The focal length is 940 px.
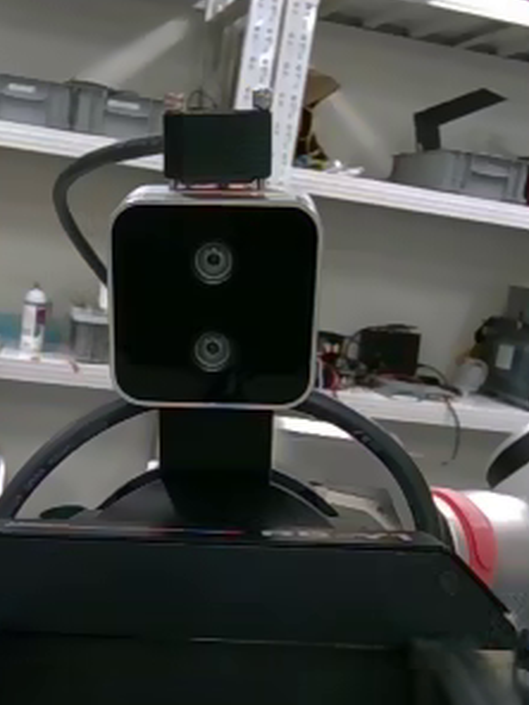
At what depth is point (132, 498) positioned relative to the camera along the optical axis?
21.7 centimetres

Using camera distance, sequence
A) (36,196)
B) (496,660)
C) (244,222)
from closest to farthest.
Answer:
(496,660), (244,222), (36,196)

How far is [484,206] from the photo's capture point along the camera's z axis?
8.973 feet

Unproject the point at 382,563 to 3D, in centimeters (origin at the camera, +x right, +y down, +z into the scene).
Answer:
(2.2, 4.0, 17.7)

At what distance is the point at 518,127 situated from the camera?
3.206 metres

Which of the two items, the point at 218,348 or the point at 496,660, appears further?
the point at 218,348

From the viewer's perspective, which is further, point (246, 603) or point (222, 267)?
point (222, 267)

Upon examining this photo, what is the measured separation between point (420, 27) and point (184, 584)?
2.948 m

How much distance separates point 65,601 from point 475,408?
283.3 cm

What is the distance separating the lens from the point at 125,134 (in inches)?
96.56

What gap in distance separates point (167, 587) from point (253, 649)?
21 mm

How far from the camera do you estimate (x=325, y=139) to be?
2.993 metres

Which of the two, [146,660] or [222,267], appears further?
[222,267]

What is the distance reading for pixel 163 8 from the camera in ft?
9.357

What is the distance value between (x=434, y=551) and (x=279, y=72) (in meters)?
2.509

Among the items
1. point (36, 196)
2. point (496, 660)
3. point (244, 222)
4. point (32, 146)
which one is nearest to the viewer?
point (496, 660)

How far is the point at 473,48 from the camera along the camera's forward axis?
3082mm

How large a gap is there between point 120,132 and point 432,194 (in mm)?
857

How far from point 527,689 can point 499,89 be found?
2026 mm

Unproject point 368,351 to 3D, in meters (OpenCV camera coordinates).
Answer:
(0.339, 0.006, 3.194)

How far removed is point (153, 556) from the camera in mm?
181

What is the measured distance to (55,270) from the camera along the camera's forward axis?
2830mm

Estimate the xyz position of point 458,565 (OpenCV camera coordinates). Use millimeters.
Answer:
(36, 40, 175)
